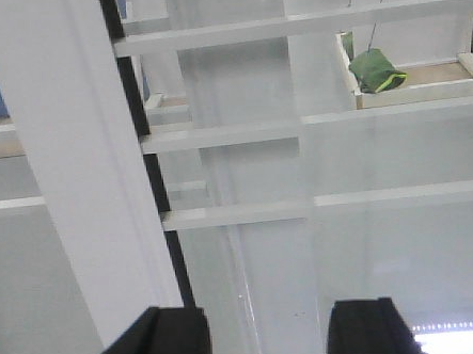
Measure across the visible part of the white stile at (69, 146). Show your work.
Physical span ≈ 7.3 cm
Edge pixels: (28, 159), (133, 128)
Span in pixels = √((133 − 28)² + (159 − 128)²) = 109 px
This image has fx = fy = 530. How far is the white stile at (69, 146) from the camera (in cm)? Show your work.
Distance = focal length × physical span / span in pixels = 530 × 7.3 / 109 = 35.5 cm
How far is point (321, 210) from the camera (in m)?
0.42
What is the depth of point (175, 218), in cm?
41.5
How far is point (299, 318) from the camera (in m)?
0.49
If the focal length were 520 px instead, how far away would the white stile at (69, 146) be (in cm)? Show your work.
Distance = focal length × physical span / span in pixels = 520 × 7.3 / 109 = 34.8 cm
